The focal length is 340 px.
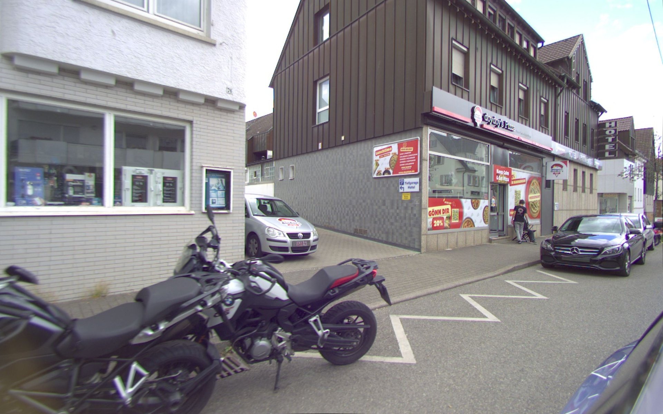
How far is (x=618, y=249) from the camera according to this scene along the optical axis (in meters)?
8.01

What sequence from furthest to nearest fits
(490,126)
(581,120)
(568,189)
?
(581,120), (568,189), (490,126)

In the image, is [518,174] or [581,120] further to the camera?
[581,120]

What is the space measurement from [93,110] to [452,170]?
1268 centimetres

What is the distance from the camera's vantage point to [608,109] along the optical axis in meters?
24.4

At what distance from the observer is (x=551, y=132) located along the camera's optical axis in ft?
58.5

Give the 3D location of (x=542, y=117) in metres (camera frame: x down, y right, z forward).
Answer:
(-4.02, 10.46, 16.66)

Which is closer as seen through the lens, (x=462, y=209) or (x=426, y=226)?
(x=426, y=226)

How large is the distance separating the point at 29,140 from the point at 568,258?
1235 centimetres

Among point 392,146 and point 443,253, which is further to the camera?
point 392,146

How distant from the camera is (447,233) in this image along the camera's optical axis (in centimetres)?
1116

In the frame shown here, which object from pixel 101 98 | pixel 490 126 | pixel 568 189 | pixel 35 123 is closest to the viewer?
pixel 101 98

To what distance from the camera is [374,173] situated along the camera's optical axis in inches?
470

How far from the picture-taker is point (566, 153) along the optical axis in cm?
1855

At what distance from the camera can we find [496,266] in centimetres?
857

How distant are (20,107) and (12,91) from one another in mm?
2001

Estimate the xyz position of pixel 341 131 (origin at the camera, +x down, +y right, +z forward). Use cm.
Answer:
(-270, 58, 1342)

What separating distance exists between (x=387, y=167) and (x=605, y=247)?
19.7 ft

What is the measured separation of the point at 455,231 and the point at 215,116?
866 cm

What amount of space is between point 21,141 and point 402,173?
9.36 meters

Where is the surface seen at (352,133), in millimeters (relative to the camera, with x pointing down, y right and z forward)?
(-2524, 969, 12861)

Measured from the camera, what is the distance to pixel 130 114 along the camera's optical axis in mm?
5259

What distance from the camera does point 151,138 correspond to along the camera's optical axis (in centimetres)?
867
